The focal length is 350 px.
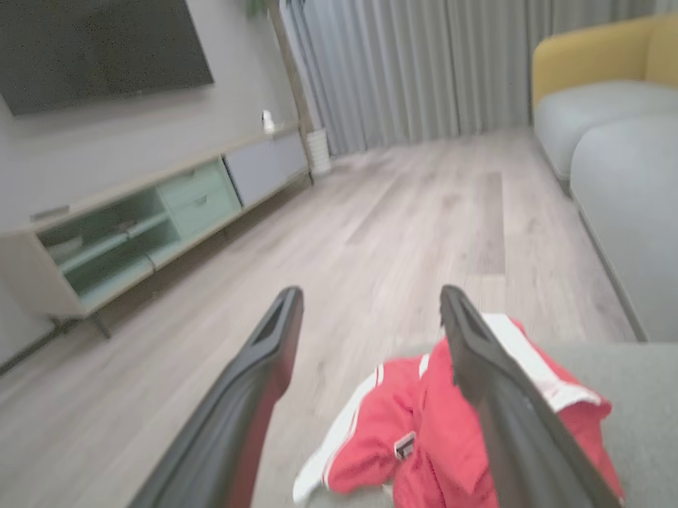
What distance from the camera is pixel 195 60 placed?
88.38 inches

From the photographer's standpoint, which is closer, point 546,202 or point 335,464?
point 335,464

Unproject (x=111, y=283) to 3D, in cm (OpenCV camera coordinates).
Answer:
(-95.3, 12.8, 150.9)

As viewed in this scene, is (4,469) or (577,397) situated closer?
(577,397)

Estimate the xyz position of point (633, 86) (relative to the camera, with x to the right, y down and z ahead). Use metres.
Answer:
(1.495, -0.859, 1.611)

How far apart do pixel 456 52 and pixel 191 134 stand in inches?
94.11

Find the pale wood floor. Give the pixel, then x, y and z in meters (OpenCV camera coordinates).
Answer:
(410, 212), at (0.392, -0.227, 1.859)

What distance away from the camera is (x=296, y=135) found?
2742mm

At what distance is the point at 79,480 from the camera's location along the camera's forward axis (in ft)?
2.75

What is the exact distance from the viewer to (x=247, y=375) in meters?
0.07

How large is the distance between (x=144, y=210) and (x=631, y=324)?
6.328 ft

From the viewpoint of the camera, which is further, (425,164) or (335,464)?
(425,164)

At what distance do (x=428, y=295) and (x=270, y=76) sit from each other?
2.67 m

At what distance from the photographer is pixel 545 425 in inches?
2.25

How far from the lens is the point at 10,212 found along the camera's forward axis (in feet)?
4.86

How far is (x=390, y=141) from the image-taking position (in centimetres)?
367.5

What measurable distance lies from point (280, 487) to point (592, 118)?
1.63m

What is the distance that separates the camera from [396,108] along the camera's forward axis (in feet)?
11.48
